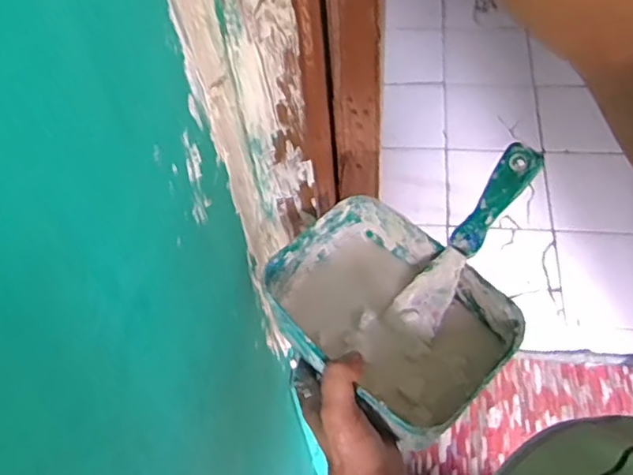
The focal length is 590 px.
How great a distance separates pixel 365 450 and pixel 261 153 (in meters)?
0.249

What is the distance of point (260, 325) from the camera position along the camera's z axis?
23.55 inches

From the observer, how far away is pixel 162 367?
1.088 ft

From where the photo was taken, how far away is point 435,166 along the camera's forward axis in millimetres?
2004

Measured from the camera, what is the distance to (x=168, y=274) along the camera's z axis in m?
0.336

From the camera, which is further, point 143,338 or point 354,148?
point 354,148

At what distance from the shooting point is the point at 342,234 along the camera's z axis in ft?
1.840

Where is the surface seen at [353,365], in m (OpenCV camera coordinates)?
(0.027, 0.094, 0.434)

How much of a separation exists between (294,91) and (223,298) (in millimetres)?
168

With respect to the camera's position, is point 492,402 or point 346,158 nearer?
point 346,158

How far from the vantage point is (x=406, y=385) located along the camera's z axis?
490 millimetres

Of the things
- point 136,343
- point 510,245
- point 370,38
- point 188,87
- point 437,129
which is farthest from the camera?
point 437,129

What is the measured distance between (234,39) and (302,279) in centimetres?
23.8

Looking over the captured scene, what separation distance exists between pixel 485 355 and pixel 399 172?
1548 millimetres

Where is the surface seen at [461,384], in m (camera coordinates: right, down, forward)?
(0.119, 0.121, 0.485)

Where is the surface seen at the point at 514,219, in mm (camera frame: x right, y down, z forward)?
(611, -55, 1830)

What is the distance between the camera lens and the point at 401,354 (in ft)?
1.649

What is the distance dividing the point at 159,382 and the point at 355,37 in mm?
342

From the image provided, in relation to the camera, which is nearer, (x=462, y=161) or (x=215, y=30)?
(x=215, y=30)

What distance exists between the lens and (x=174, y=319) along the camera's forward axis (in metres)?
0.350

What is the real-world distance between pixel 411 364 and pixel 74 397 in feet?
1.055

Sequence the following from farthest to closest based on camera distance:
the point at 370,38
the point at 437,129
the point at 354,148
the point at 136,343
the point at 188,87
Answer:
the point at 437,129 > the point at 354,148 > the point at 370,38 > the point at 188,87 > the point at 136,343

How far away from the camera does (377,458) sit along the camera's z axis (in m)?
0.425
